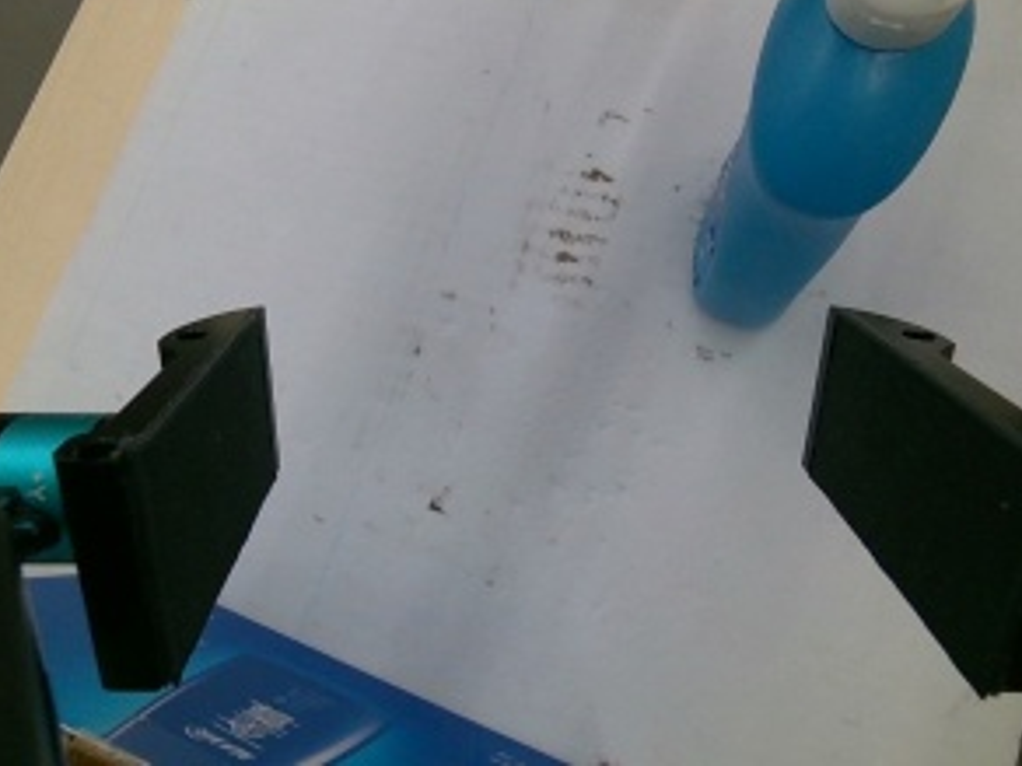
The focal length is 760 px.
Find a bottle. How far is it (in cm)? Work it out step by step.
Pixel: (866, 54)
Endpoints: (755, 91), (923, 150)
Span in pixels = √((923 − 755)² + (150 − 91)²) = 178 px
Real span ≈ 4.7 cm
Distance from the camera = focal length × real span / span in pixels = 760 × 4.7 / 178 = 20.1 cm
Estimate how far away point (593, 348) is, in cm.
36.3
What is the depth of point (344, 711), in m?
0.293
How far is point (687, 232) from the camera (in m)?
0.368
